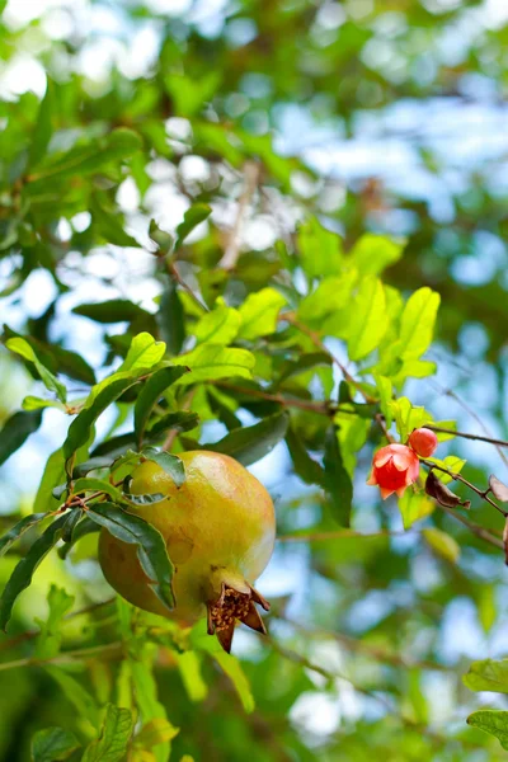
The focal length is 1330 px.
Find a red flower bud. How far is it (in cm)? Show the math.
Location: (394, 469)
Edges: (381, 495), (408, 447)
Size in the image = √((408 - 381)² + (495 - 447)²) = 55 px
Actual size ≈ 2.3 cm
Distance from the camera = focal length × actual size / size in the image = 1330 × 2.3 / 55 = 55.6 cm
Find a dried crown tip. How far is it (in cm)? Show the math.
Location: (234, 612)
Edges: (208, 631), (262, 596)
Size in the image = √((262 - 208)² + (631 - 596)²) = 64 px
Actual size ≈ 2.7 cm
Distance from the camera = focal length × actual size / size in the image = 1330 × 2.7 / 64 = 56.1 cm
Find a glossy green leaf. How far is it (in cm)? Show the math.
Location: (142, 542)
Edges: (104, 503), (174, 603)
Size in the image = √((174 - 104)² + (603 - 503)²) = 122 px
Actual size ≈ 4.8 cm
Distance from the camera = focal length × actual size / size in the image = 1330 × 4.8 / 122 = 52.3 cm
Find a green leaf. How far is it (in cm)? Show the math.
Location: (86, 158)
Edges: (28, 182), (139, 136)
Size in the image = √((139 - 28)² + (182 - 136)²) = 120 px
Actual size ≈ 6.7 cm
Distance from the camera = focal length × actual size / size in the image = 1330 × 6.7 / 120 = 74.3 cm
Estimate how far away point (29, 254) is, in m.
0.761
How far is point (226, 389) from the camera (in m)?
0.692
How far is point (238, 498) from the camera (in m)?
0.553
